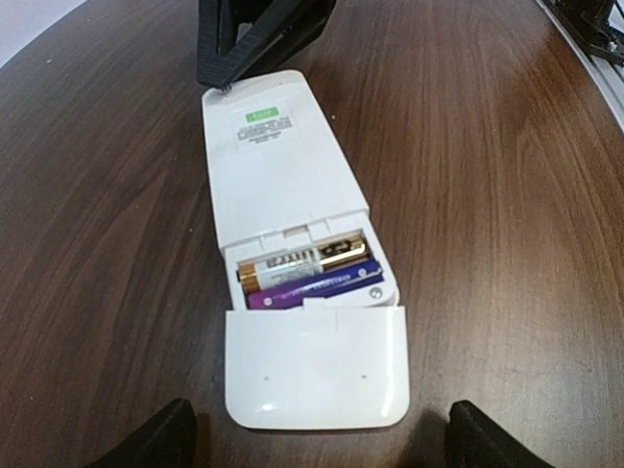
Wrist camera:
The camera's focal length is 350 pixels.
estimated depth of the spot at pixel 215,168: 137 millimeters
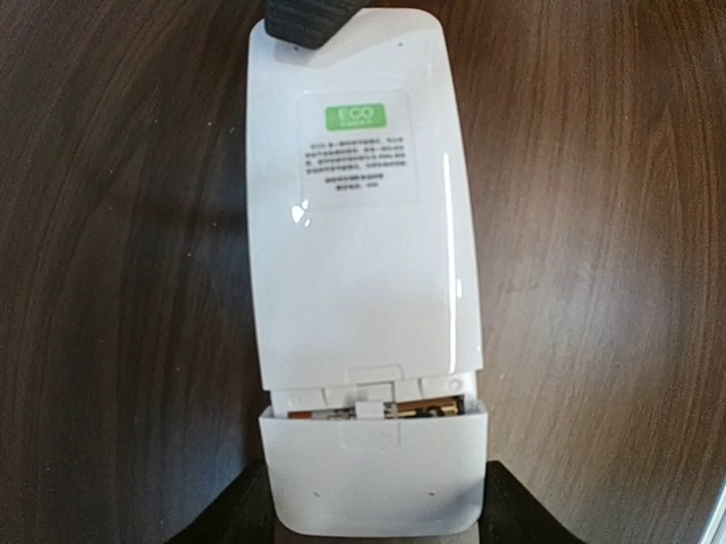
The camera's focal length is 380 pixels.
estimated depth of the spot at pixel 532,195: 110 millimeters
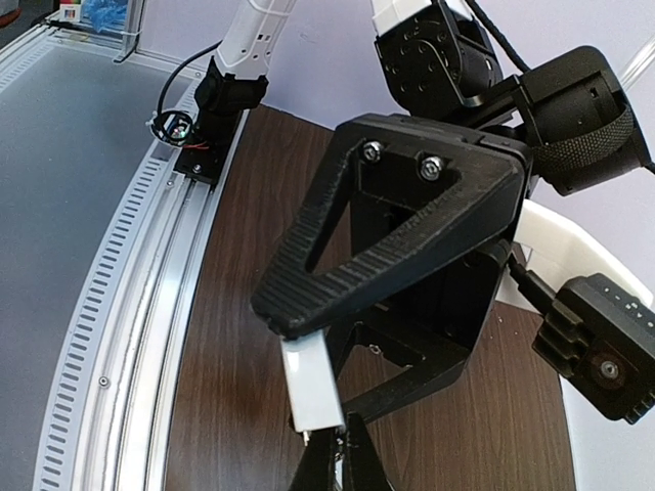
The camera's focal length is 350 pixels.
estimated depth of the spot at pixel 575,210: 688 millimeters
